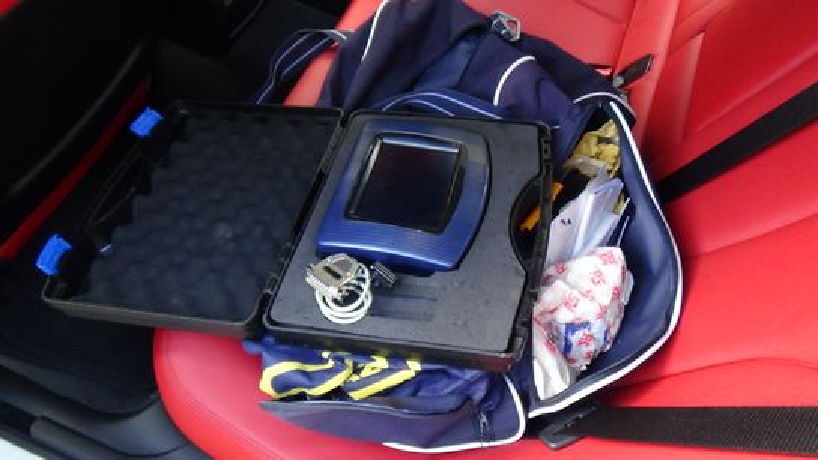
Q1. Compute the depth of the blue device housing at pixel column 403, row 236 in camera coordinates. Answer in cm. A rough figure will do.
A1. About 105 cm.

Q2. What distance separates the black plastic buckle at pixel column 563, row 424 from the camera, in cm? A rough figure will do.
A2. About 105 cm.

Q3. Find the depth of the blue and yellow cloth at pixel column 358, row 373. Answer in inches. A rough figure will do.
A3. About 42 in.

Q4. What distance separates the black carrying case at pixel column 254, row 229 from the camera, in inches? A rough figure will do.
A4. About 46 in.

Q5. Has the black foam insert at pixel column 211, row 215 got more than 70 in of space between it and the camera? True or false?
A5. False.

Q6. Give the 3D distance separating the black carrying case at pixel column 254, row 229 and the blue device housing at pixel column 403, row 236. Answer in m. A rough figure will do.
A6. About 0.20 m.

